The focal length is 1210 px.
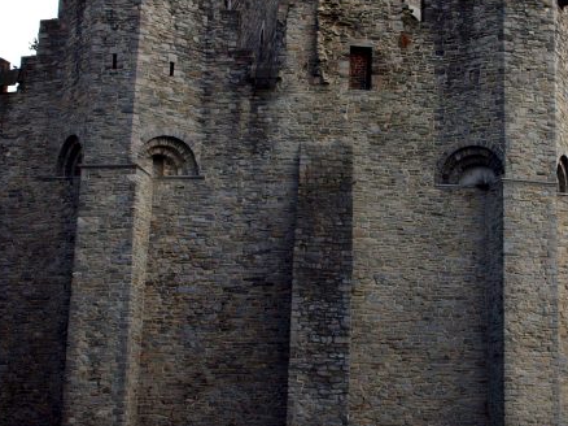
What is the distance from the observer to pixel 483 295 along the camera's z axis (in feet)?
64.5

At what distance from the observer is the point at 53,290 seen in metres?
20.6

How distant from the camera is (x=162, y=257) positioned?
66.0ft

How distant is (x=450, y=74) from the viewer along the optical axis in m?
20.5

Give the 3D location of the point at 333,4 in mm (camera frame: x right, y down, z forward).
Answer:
(849, -3579, 20756)

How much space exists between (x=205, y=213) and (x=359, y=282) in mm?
2780

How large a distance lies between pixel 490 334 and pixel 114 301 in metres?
5.92

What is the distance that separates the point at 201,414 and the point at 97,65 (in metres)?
5.90

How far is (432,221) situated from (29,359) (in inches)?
272

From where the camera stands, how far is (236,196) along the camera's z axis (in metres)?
20.2

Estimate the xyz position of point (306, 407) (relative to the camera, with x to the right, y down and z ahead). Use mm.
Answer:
(351, 2865, 18288)

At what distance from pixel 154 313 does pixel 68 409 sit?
2.03m

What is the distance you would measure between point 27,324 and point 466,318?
283 inches

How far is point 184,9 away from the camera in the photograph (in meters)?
20.8

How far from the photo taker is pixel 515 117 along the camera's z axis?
19898mm

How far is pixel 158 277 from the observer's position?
20060mm

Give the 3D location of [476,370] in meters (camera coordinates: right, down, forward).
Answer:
(3.06, 2.51, 19.29)

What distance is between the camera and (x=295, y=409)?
18294 millimetres
